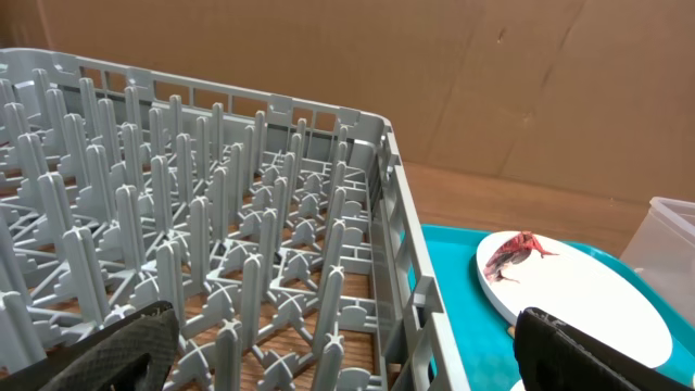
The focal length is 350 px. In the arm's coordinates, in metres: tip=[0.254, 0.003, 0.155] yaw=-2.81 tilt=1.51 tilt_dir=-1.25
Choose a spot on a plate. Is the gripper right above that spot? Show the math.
Plate: at (568, 286)
Spot straight below the gripper: below the picture
Error right in the picture ≈ 0.284 m
Error up in the picture ≈ 0.225 m
Picture right, in the arm's axes = (cos(yaw), sin(yaw)) = (cos(-2.81), sin(-2.81)) = (-0.946, -0.326)
Picture up, in the arm's axes = (-sin(yaw), cos(yaw)) = (0.326, -0.946)
Move = error right · picture right + error up · picture up = 0.284 · (-0.946, -0.326) + 0.225 · (0.326, -0.946) = (-0.195, -0.305) m
New position = tip + move = (0.254, 0.003) + (-0.195, -0.305) = (0.059, -0.302) m
Distance to move = √((-0.195)² + (-0.305)²) = 0.362 m
Lined up (within 0.02 m)? 0.362 ≥ 0.02, so no
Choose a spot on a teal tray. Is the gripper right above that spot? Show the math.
Teal tray: at (479, 325)
Spot straight below the gripper: below the picture
Error right in the picture ≈ 0.158 m
Error up in the picture ≈ 0.157 m
Picture right, in the arm's axes = (cos(yaw), sin(yaw)) = (cos(-2.81), sin(-2.81)) = (-0.946, -0.326)
Picture up, in the arm's axes = (-sin(yaw), cos(yaw)) = (0.326, -0.946)
Move = error right · picture right + error up · picture up = 0.158 · (-0.946, -0.326) + 0.157 · (0.326, -0.946) = (-0.098, -0.200) m
New position = tip + move = (0.254, 0.003) + (-0.098, -0.200) = (0.156, -0.197) m
Distance to move = √((-0.098)² + (-0.200)²) = 0.223 m
Lined up (within 0.02 m)? 0.223 ≥ 0.02, so no
